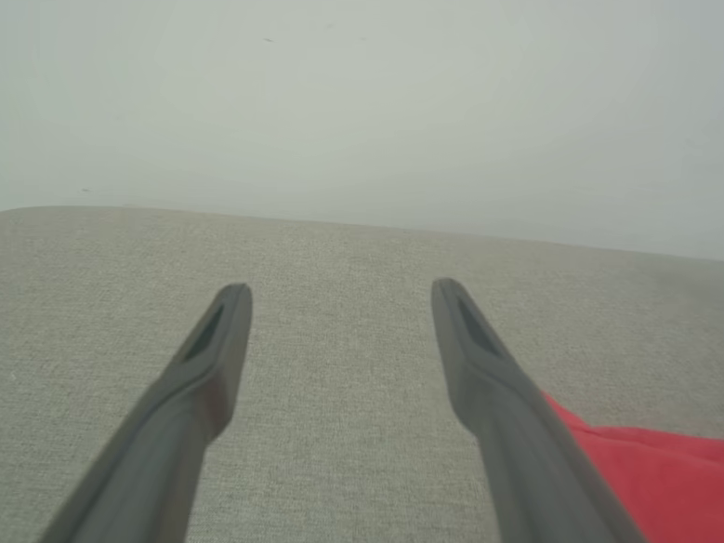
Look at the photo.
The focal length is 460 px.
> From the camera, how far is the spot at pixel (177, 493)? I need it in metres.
0.066 metres
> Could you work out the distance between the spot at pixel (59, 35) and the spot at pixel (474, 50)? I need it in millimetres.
523 millimetres
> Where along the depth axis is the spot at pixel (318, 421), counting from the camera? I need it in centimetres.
26.9 centimetres
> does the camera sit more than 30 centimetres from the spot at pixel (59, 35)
yes
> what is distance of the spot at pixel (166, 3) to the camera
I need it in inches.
21.1 inches
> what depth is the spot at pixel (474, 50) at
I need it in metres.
0.569 metres
